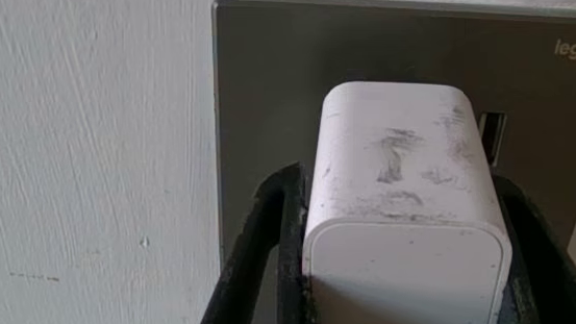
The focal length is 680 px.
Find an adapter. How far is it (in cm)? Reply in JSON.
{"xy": [402, 274], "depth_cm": 10.0}
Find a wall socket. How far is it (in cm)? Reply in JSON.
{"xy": [560, 95], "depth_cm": 14.8}
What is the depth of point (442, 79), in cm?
14.6
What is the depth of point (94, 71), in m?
0.153
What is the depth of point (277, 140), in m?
0.151
